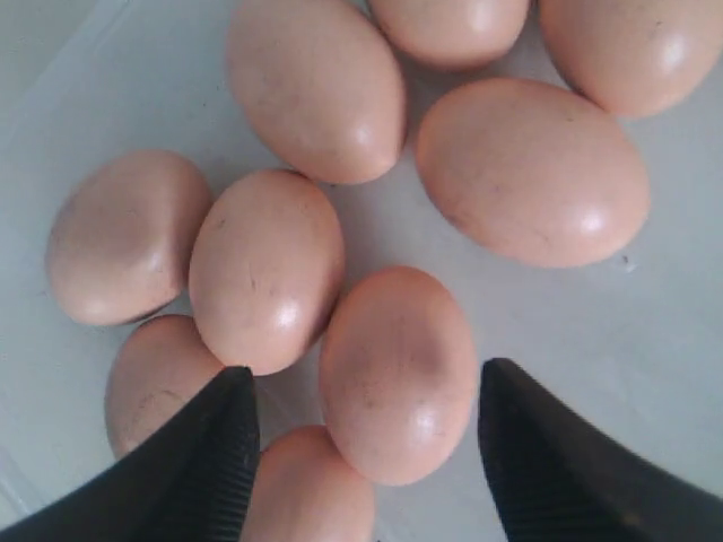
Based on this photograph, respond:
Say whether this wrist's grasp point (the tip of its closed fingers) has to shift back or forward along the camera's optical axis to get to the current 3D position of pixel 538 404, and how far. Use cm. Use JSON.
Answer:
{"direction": "back", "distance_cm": 2.6}

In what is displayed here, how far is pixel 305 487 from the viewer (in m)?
0.15

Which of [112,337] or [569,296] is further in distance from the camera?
[112,337]

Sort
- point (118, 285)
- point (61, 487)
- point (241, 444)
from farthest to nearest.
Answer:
point (61, 487) > point (118, 285) > point (241, 444)

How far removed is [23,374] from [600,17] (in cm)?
22.3

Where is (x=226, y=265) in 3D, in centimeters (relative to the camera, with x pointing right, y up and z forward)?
(-3.4, -0.4, 14.4)

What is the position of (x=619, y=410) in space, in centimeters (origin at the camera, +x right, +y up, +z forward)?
(7.8, -4.8, 16.8)

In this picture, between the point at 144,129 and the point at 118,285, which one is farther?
the point at 144,129

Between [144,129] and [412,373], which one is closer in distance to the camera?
[412,373]

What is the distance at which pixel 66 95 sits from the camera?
196 mm

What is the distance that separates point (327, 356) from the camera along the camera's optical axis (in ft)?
0.48

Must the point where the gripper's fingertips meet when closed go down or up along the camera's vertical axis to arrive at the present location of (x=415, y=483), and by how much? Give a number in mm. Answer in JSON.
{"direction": "down", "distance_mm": 44}

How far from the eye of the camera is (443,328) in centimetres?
14.0

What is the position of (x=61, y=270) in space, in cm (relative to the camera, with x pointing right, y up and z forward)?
(-8.2, -0.6, 15.5)

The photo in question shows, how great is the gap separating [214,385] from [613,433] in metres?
0.13

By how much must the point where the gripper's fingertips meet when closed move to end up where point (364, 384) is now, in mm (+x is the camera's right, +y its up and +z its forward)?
(0, 0, 18)

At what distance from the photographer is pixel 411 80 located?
164 millimetres

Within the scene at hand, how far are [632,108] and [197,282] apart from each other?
0.12 metres

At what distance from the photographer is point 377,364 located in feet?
0.45

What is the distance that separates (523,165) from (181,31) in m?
0.12

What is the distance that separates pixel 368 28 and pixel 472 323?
9.2 cm

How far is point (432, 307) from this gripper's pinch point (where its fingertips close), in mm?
33

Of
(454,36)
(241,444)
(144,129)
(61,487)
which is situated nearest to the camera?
(241,444)

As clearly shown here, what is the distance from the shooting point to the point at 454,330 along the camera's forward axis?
141mm

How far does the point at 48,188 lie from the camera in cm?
20.1

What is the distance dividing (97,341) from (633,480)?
18.5 centimetres

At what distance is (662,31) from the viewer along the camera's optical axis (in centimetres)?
11.7
